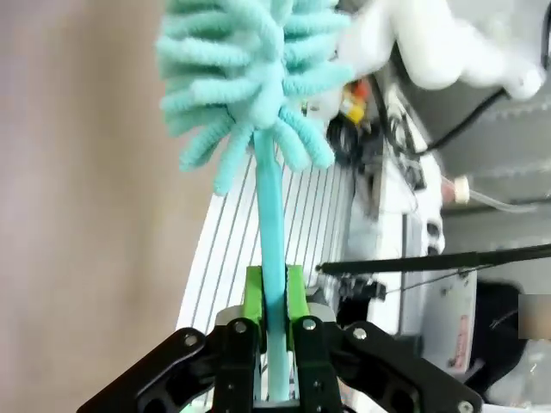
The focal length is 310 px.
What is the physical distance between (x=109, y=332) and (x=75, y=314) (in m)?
0.038

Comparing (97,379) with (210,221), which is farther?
(210,221)

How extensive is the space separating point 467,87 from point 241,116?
3.400 m

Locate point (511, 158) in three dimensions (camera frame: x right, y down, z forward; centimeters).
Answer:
(202.5, -45.8, 213.4)

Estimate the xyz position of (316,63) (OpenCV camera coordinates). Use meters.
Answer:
(0.016, -0.060, 0.115)

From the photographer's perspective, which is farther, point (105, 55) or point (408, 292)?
point (408, 292)

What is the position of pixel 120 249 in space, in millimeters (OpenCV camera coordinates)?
(-150, 36, 270)

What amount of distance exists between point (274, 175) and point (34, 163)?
235 mm

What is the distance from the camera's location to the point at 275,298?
0.130m

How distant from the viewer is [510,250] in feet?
1.127

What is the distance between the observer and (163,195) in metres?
0.311

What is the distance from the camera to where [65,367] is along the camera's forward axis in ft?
0.686

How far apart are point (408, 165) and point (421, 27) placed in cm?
54.8

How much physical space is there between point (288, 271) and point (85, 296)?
20.9 centimetres

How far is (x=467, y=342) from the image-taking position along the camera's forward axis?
0.692m

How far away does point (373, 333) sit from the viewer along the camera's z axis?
10.2 centimetres

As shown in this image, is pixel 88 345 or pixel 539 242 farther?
pixel 539 242

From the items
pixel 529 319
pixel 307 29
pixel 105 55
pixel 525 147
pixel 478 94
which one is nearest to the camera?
pixel 307 29

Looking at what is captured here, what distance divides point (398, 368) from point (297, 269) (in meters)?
0.068

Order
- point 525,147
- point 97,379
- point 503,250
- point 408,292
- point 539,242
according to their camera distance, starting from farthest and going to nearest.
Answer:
1. point 525,147
2. point 539,242
3. point 408,292
4. point 503,250
5. point 97,379

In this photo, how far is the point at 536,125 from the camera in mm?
2016

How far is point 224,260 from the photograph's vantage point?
36.6cm

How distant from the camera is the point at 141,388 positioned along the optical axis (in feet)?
0.251
